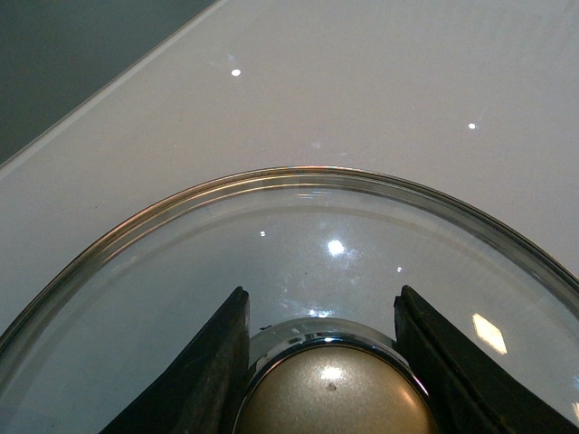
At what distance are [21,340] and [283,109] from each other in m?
0.187

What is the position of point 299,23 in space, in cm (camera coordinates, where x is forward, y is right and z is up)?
(31.3, 1.0, 17.3)

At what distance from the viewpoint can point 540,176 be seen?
19.6 cm

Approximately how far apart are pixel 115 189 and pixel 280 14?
0.229 metres

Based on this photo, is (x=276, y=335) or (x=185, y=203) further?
(x=185, y=203)

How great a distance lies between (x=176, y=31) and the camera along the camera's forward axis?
0.327 metres

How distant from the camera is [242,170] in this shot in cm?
20.4

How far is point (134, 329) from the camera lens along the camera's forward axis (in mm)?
153

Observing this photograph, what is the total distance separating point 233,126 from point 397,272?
13.7cm

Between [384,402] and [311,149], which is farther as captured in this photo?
[311,149]

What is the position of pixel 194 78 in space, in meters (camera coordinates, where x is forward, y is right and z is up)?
(0.267, -0.070, 0.107)

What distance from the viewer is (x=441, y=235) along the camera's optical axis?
0.547ft

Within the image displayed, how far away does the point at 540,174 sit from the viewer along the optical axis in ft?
0.646

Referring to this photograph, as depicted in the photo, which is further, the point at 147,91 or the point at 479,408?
the point at 147,91

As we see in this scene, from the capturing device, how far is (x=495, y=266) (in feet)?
0.507

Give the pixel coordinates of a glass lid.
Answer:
(182, 271)

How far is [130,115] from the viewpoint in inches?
9.55

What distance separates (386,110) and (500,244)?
4.65 inches
